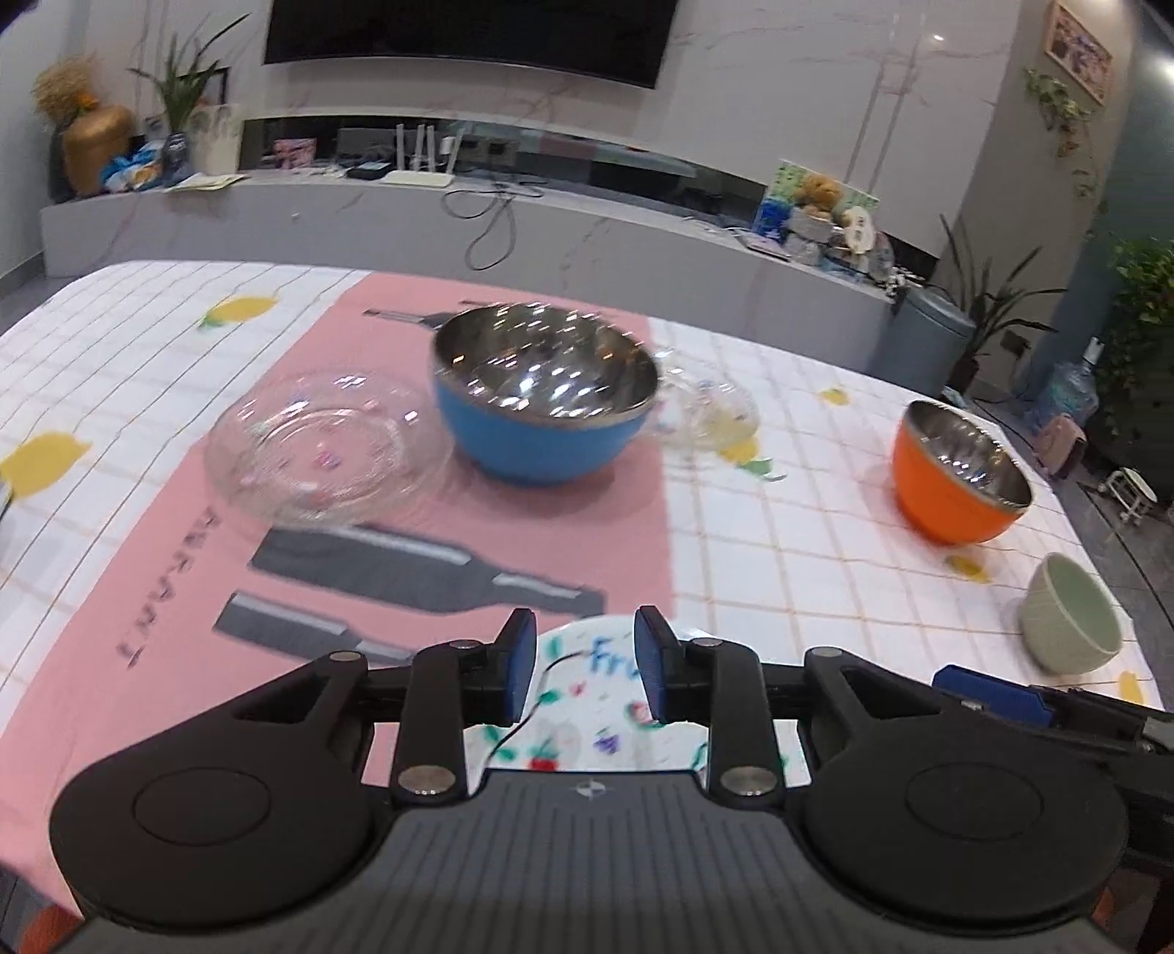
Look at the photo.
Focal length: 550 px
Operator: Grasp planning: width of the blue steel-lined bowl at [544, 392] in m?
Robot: 0.115 metres
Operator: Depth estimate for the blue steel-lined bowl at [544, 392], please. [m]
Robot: 0.315 metres
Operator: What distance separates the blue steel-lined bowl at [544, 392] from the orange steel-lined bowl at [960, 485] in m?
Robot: 0.274 metres
